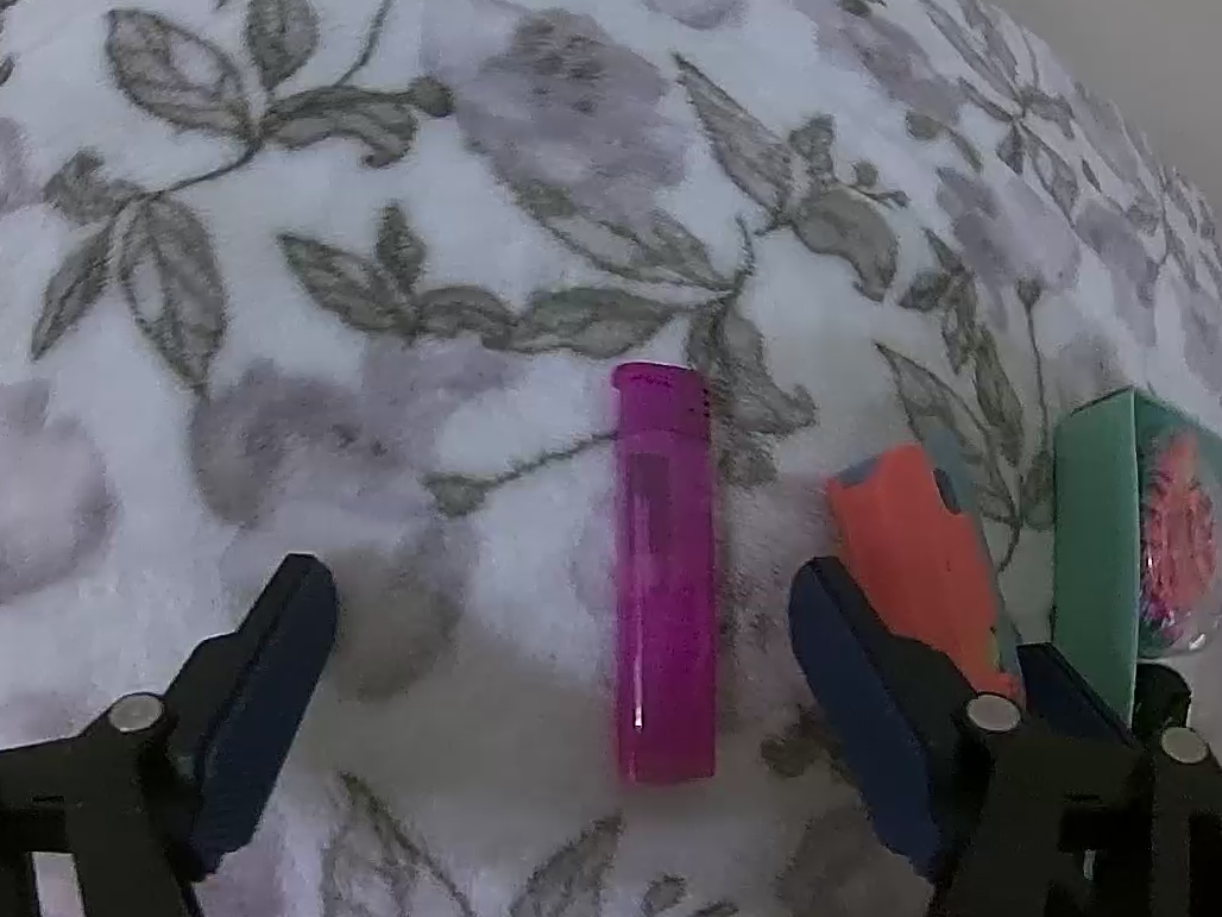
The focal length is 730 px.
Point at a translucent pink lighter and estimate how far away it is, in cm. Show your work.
Location: (668, 596)
Endpoints: (618, 573), (713, 572)
Apparent span = √((713 - 618)² + (573 - 572)²) = 95 px
True span ≈ 1.8 cm
Depth = focal length × true span / apparent span = 730 × 1.8 / 95 = 13.8 cm
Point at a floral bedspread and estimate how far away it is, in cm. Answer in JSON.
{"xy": [159, 150], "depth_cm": 14.0}
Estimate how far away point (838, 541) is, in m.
0.15
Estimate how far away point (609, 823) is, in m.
0.12
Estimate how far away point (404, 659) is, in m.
0.12
